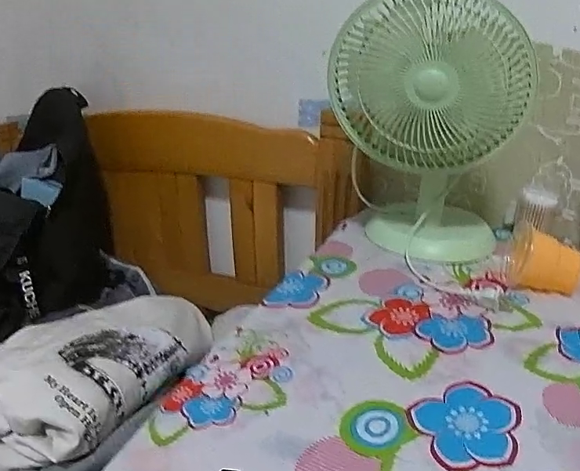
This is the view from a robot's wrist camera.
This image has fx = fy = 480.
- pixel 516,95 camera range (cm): 44.4
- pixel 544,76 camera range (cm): 57.4
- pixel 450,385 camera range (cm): 34.8
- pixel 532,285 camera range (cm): 48.1
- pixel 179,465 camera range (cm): 28.8
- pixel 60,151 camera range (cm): 80.2
